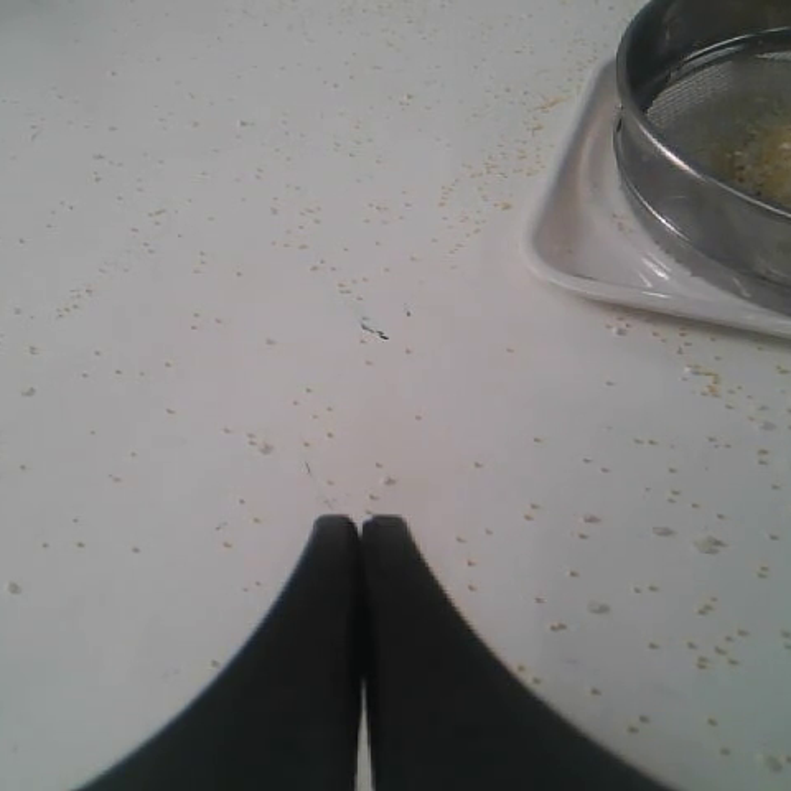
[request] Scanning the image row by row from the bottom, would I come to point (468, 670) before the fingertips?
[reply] Yes
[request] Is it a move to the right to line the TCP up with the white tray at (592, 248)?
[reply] Yes
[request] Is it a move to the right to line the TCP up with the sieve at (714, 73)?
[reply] Yes
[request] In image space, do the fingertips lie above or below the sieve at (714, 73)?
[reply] Below
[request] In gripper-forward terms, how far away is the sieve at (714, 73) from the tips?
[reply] Approx. 32.3 centimetres
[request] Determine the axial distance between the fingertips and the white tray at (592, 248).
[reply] Approx. 23.7 centimetres
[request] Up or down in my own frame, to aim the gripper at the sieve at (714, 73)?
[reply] Up
